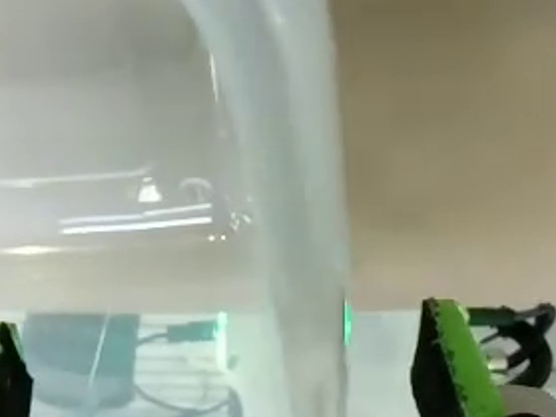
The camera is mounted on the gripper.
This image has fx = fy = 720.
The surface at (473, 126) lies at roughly 7 in from the camera.
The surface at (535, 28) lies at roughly 6 in from the camera.
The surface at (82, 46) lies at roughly 6 in from the camera.
